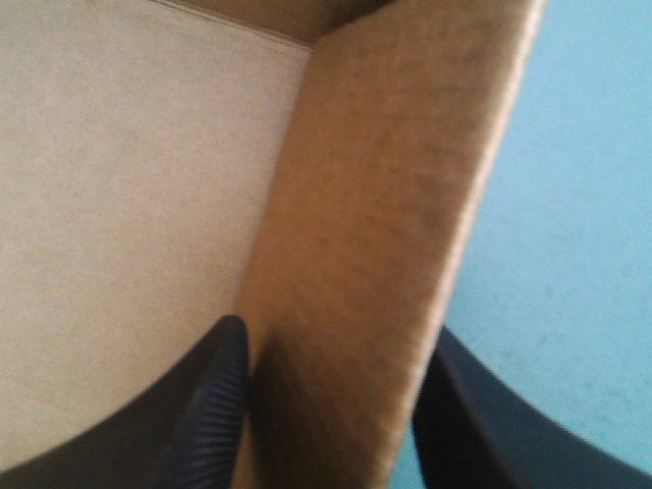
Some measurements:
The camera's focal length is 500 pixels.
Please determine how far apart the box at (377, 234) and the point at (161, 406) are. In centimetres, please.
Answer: Around 4.6 cm, point to point.
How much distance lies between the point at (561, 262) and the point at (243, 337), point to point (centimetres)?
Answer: Straight line: 12.0 cm.
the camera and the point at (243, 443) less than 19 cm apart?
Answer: yes
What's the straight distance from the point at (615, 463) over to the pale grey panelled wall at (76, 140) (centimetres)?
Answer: No pale grey panelled wall in view, so I can't say.
